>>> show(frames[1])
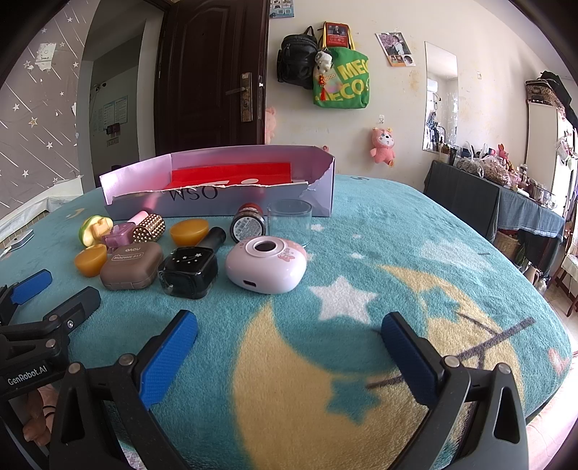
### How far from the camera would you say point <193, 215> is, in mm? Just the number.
247

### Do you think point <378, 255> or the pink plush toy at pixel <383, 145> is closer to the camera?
point <378, 255>

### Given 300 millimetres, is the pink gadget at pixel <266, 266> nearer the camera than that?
yep

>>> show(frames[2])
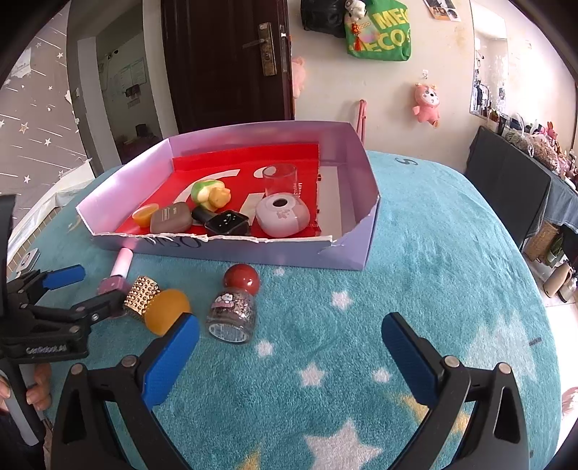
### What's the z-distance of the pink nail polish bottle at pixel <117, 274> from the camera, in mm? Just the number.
159

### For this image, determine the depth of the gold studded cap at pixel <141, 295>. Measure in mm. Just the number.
140

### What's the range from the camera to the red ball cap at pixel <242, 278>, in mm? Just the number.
145

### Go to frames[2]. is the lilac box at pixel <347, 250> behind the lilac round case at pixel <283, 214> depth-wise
nope

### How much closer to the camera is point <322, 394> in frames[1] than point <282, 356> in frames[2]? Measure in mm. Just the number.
48

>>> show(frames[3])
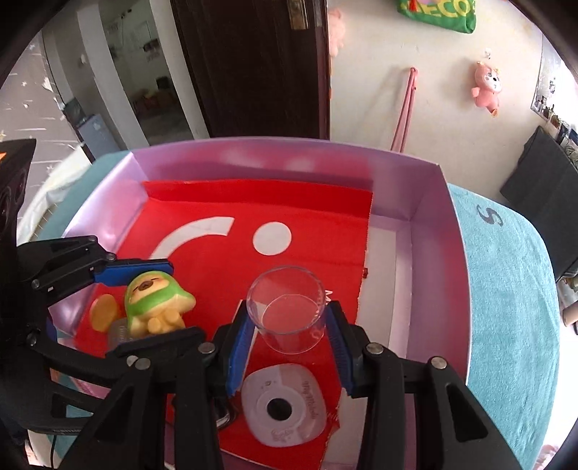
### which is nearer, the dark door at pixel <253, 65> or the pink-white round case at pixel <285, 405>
pink-white round case

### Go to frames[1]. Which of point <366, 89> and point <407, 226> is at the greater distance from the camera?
point <366, 89>

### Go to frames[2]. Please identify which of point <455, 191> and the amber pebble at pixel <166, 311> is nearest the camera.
amber pebble at pixel <166, 311>

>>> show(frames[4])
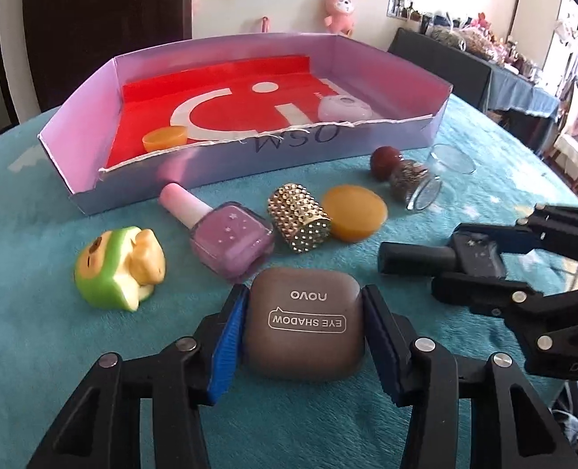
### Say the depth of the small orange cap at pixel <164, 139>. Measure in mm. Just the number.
183

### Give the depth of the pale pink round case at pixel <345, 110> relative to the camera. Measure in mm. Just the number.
221

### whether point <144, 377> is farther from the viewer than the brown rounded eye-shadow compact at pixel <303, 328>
nope

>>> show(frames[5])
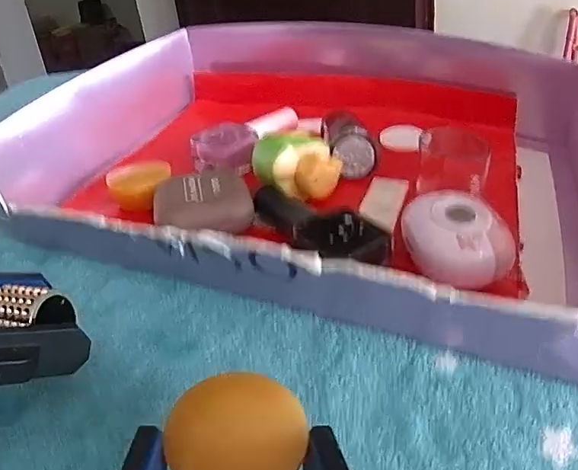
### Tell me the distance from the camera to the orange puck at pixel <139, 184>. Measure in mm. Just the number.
248

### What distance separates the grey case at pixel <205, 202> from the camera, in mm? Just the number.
221

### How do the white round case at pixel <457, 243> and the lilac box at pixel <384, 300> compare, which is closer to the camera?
lilac box

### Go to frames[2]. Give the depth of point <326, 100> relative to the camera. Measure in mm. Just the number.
1000

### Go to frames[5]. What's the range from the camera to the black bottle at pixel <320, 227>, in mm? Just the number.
199

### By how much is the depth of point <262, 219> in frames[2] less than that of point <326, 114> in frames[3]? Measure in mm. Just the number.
533

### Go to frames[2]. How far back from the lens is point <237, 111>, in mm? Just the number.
908

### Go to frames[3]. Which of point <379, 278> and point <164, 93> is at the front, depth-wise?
point <379, 278>

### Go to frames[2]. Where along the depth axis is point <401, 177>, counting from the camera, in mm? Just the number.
289

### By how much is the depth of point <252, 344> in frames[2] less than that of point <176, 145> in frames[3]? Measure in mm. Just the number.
44

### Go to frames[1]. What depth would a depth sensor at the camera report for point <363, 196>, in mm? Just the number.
339

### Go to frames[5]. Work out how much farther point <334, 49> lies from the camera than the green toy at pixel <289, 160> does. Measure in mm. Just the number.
101

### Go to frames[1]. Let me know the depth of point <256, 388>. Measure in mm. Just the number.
81

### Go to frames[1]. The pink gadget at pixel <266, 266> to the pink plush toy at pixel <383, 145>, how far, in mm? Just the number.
1333

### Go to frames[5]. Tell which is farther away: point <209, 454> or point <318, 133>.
point <318, 133>

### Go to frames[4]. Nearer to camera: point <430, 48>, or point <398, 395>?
point <398, 395>

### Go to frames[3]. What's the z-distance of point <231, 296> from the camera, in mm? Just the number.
163

